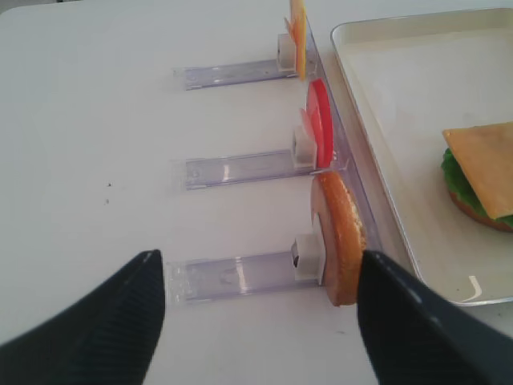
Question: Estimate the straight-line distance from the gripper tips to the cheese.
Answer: roughly 0.285 meters

